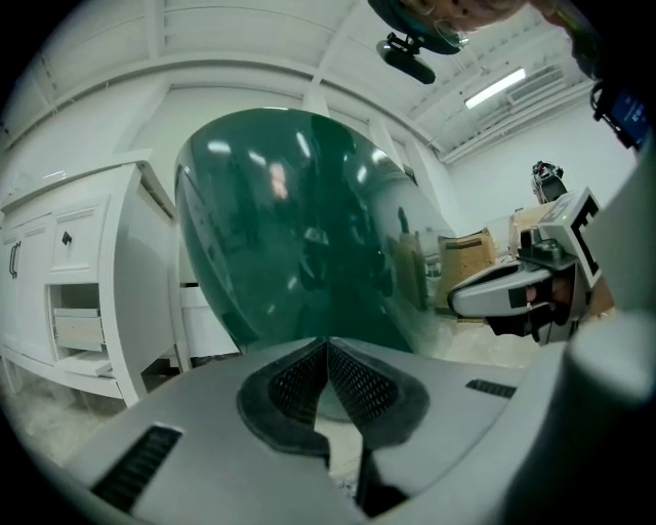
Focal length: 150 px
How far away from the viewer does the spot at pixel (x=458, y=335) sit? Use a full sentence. The image puts the spot at pixel (x=458, y=335) at a depth of 0.61 metres.
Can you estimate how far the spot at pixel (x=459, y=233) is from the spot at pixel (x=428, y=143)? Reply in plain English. Straight-line distance, the spot at pixel (x=428, y=143) to the spot at pixel (x=459, y=233): 1.97 metres.
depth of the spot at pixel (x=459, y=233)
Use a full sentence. The camera sees the spot at pixel (x=459, y=233) at a depth of 2.17 metres.
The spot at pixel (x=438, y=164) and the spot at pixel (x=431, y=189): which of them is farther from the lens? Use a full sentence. As for the spot at pixel (x=438, y=164) and the spot at pixel (x=431, y=189), the farther away is the spot at pixel (x=438, y=164).
